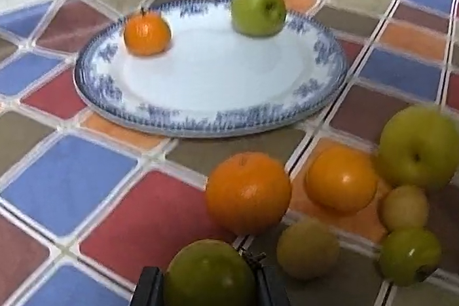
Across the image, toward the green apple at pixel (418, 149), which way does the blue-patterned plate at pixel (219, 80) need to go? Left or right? Right.
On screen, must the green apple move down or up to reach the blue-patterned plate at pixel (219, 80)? Up.
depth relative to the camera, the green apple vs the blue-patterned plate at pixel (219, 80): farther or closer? Closer.
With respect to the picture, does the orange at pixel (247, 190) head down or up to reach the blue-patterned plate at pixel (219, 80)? Up.
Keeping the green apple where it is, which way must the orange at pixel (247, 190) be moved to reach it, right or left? Right.
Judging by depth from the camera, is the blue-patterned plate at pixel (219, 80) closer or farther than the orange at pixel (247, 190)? Farther.
